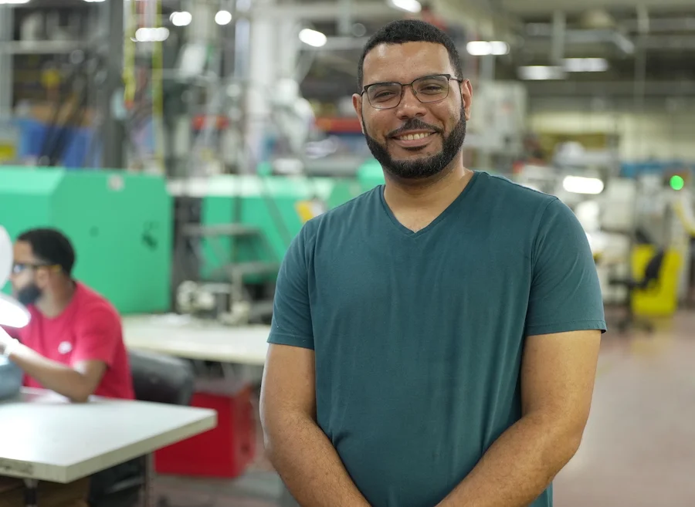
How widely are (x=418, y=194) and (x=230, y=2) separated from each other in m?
3.94

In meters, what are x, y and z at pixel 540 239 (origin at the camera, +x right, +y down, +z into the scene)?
(0.32, -0.02, 1.38)

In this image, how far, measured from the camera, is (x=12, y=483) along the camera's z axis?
207 cm

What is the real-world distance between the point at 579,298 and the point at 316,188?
14.4ft

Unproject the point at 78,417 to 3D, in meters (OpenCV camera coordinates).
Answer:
(-0.74, 0.45, 2.26)

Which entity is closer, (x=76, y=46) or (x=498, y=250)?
(x=498, y=250)

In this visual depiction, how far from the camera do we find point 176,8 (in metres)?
9.63

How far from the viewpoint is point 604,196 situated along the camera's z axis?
1047 centimetres

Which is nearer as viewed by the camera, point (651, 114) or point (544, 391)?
point (544, 391)

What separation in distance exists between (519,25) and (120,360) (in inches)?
459

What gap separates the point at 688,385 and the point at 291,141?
11.7ft

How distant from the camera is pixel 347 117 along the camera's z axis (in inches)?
493

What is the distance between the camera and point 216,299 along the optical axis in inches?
157

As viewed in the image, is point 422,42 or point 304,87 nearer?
point 422,42

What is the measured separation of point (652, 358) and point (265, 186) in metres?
4.17

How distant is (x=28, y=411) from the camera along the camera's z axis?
2297 millimetres

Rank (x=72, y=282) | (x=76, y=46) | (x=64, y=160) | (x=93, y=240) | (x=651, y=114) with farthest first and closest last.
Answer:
1. (x=651, y=114)
2. (x=76, y=46)
3. (x=64, y=160)
4. (x=93, y=240)
5. (x=72, y=282)

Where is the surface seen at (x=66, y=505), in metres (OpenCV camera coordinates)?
(-0.74, 0.66, 2.18)

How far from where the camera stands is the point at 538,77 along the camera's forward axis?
60.5 feet

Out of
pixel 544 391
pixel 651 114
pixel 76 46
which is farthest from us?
pixel 651 114

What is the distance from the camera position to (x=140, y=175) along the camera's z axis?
13.6ft

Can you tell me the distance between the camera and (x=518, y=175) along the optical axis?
30.9 ft

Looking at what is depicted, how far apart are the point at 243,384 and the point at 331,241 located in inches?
106
